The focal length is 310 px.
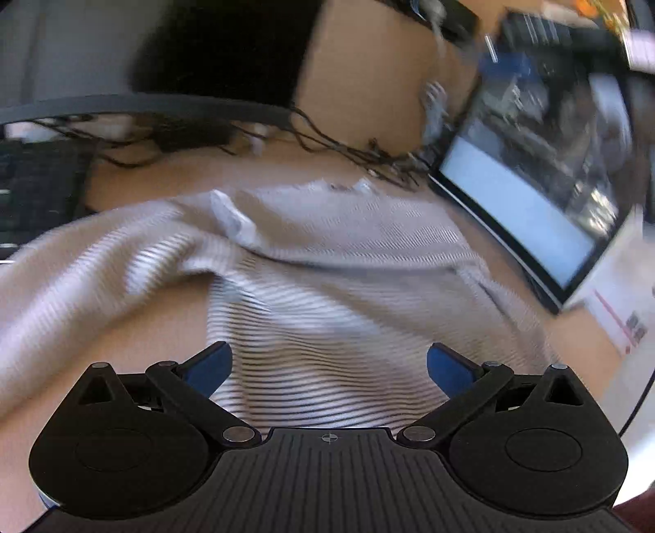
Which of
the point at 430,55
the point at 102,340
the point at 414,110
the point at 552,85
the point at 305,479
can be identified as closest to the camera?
the point at 305,479

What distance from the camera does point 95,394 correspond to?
70 millimetres

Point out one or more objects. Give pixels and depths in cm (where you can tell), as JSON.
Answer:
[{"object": "black keyboard", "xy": [37, 193]}, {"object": "small white label", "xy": [238, 222]}, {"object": "tilted dark-framed monitor", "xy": [528, 197], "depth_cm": 37.5}, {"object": "tan wooden table", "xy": [135, 324], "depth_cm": 18.4}]

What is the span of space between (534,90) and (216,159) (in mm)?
499

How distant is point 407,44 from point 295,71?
31.9 cm

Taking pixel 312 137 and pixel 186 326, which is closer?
pixel 186 326

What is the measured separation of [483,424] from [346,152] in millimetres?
523

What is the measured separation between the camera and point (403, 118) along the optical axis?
500 millimetres

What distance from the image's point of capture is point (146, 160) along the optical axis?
34.3cm

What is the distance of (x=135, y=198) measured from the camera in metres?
0.29

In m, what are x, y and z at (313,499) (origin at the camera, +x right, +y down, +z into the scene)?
(-0.003, 0.038, 0.044)

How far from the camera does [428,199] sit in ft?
1.75

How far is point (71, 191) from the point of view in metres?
0.20

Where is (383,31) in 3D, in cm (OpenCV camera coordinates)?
(8.6, -39.0, 36.7)

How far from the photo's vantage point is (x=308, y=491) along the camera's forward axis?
0.150ft

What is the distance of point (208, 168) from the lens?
0.38 m

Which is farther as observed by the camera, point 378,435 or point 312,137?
point 312,137

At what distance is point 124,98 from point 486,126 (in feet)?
1.68
